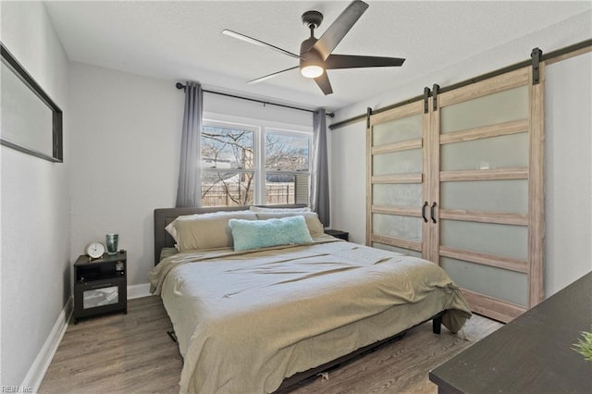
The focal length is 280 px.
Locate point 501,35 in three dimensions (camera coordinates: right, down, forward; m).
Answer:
(1.90, -1.49, 2.62)

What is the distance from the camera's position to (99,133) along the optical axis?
326 centimetres

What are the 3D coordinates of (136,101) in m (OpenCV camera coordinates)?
(-1.94, -1.16, 3.46)

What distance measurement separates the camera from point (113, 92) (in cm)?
332

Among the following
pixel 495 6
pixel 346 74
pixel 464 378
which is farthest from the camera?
pixel 346 74

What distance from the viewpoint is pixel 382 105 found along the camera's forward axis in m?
4.14

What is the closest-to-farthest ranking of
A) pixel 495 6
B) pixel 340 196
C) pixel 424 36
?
pixel 495 6, pixel 424 36, pixel 340 196

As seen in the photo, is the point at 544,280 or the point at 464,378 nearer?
the point at 464,378

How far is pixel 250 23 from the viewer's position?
2.41 meters

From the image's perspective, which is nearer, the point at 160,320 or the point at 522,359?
the point at 522,359

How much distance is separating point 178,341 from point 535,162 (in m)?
3.20

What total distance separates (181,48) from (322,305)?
8.94 feet

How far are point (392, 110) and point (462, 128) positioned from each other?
3.39ft

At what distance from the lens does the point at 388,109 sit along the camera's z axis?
4.01 meters

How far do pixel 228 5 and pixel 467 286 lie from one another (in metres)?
3.56

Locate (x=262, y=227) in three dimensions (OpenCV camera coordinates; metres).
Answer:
(-0.37, 0.33, 3.09)

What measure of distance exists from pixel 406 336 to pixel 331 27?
2.55 m

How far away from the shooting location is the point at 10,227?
1.53 meters

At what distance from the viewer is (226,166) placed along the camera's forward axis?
415 centimetres

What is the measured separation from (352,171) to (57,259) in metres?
3.86

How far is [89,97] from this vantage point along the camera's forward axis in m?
3.21

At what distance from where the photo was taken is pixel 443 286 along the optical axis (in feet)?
7.70

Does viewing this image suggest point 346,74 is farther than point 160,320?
Yes
